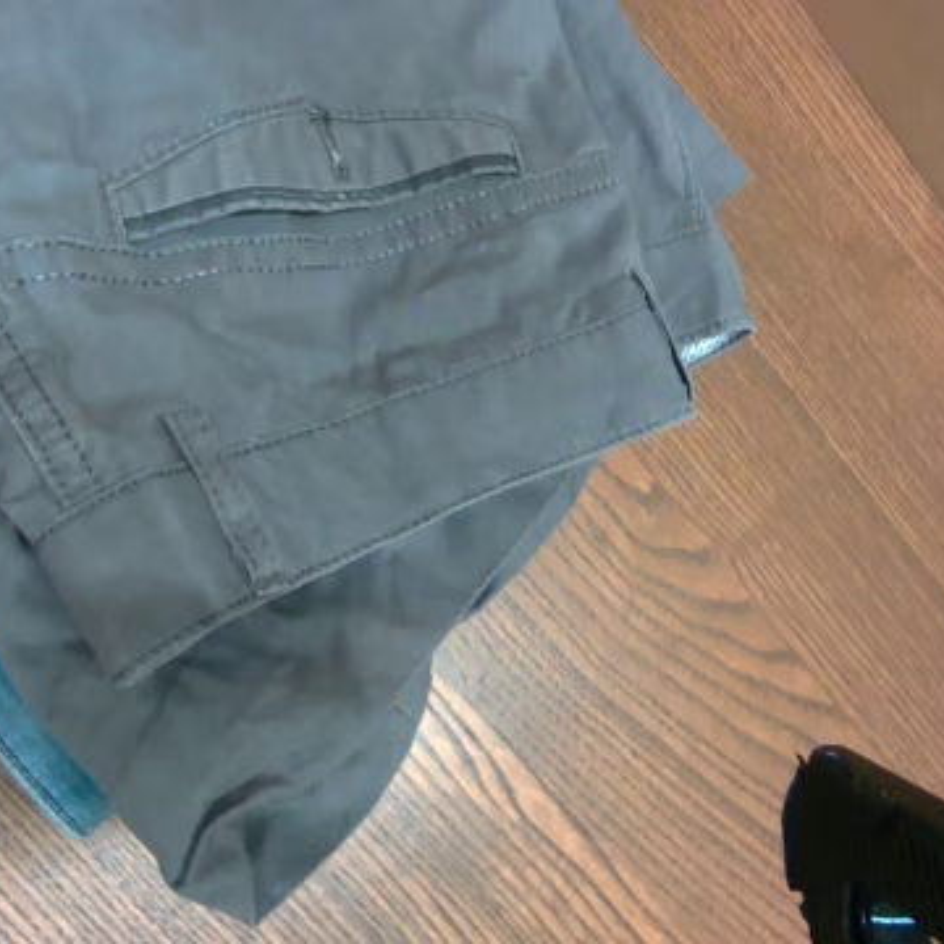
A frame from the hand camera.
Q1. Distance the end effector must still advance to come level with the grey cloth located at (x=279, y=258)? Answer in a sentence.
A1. Along the tool axis, the grey cloth located at (x=279, y=258) sits beyond the tool tip by 15.3 cm.

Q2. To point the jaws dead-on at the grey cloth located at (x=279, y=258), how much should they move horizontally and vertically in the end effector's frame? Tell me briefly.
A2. Move 2.9 cm left and 2.5 cm up.

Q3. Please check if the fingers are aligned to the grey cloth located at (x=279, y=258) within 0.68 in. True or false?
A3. False.

